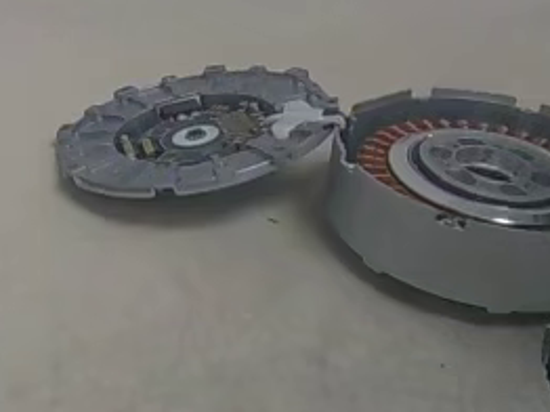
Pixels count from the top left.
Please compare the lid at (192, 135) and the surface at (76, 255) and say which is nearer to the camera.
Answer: The surface at (76, 255).
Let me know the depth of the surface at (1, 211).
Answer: That's 227 mm.
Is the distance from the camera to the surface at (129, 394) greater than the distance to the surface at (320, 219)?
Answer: no
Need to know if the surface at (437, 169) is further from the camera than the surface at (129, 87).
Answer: no
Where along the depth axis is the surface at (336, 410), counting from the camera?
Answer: About 182 mm.
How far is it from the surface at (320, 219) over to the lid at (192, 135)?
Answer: Around 55 mm, point to point.
